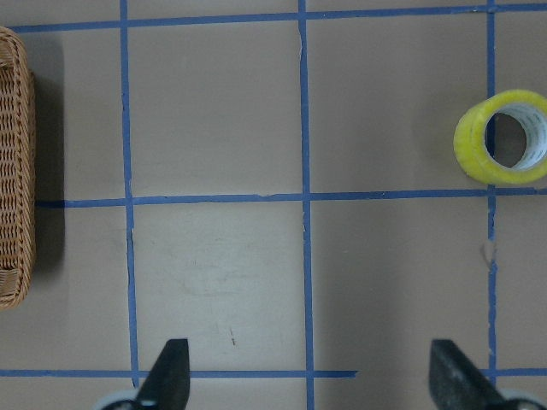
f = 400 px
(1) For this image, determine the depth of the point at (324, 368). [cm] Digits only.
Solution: 53.6
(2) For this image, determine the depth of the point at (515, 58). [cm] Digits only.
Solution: 49.4
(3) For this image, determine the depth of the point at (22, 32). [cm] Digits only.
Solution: 51.8
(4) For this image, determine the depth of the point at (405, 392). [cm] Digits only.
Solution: 53.6
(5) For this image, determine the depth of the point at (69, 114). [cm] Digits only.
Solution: 52.6
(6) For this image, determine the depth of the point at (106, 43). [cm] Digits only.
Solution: 51.5
